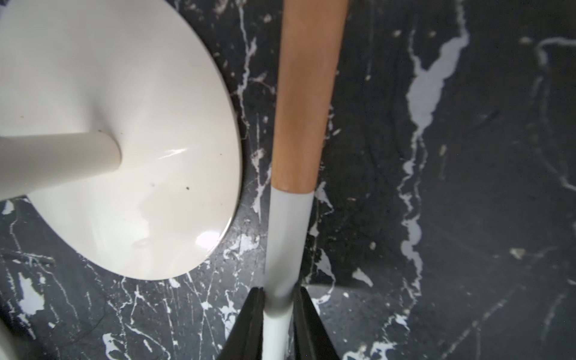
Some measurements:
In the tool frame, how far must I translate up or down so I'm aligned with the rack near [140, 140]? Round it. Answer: Go 6 cm up.
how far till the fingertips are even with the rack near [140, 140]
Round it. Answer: 3 cm along the approach axis.
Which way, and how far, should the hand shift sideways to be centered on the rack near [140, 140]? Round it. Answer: From here, 7 cm left.
